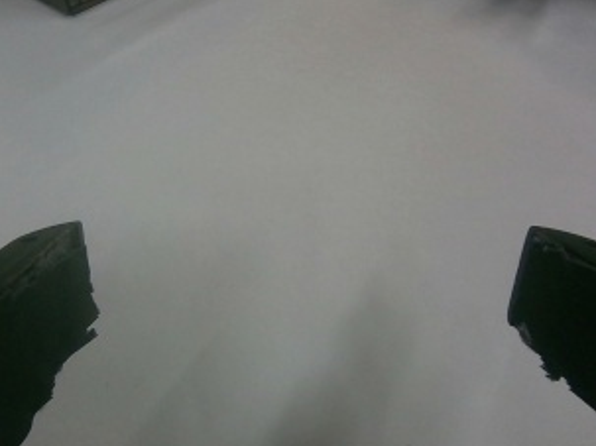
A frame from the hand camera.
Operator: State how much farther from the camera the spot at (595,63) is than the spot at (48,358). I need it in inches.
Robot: 8.9in
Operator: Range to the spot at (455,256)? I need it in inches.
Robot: 6.9in
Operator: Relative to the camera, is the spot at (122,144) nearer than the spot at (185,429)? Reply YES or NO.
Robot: NO
